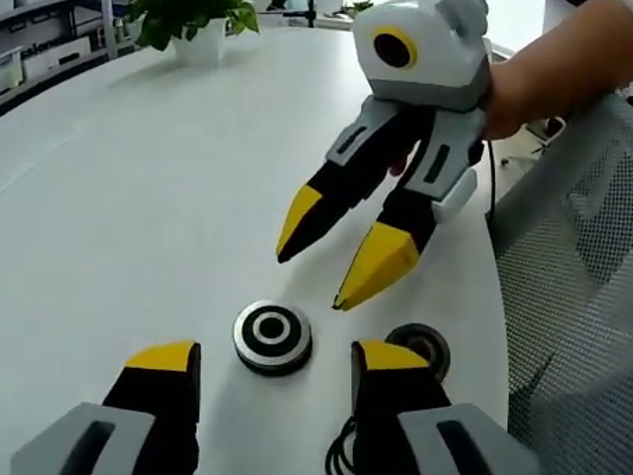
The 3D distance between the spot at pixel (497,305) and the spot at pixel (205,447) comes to 21.5 cm.
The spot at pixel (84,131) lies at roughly 34.4 cm from the camera.
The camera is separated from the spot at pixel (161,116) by 38.1 cm.
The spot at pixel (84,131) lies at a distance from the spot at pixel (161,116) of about 14.0 cm.
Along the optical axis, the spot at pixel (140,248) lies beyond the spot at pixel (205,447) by 8.6 cm.
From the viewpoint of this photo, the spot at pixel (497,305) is 19.4 cm away.
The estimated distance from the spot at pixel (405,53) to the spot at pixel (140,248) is 22.7 cm.
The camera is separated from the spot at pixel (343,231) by 23.7 cm.
